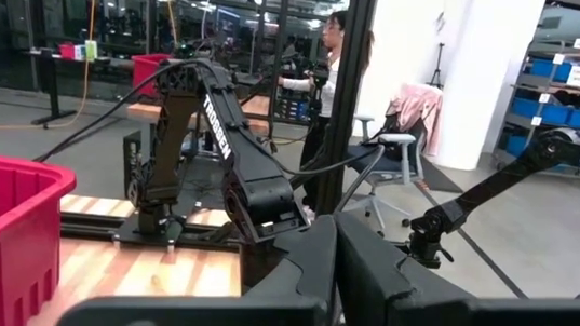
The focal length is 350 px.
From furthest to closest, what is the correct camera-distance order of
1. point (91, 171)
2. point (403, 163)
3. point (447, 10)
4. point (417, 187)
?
point (447, 10)
point (417, 187)
point (91, 171)
point (403, 163)

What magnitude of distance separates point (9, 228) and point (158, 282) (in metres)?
0.28

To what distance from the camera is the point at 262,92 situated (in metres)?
2.56

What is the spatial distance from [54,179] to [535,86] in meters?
5.12

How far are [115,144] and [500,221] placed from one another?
401.9 cm

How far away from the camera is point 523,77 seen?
4.33 meters

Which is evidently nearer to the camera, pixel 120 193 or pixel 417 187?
pixel 120 193

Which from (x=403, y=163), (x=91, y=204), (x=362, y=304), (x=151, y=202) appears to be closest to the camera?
(x=362, y=304)

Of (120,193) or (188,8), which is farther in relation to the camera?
(188,8)

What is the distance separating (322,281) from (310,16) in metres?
4.74

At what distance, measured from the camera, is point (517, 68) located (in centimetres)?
437.0

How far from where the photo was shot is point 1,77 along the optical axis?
4.81 meters

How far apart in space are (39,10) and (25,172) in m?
5.04

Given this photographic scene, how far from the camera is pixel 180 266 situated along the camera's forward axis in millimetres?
693

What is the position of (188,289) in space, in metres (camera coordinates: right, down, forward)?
(-0.182, 0.228, 0.631)

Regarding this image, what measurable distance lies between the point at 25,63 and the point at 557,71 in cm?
675.3

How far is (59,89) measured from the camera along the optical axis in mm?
4617

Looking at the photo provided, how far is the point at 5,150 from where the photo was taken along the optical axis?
319.0 cm

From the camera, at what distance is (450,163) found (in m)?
4.58

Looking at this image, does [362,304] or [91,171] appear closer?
[362,304]

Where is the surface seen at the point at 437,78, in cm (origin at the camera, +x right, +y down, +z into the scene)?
(196.5, -112.2, 455.3)

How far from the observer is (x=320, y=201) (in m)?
0.73

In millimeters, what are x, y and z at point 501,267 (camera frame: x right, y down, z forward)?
(1629, 802, 2581)
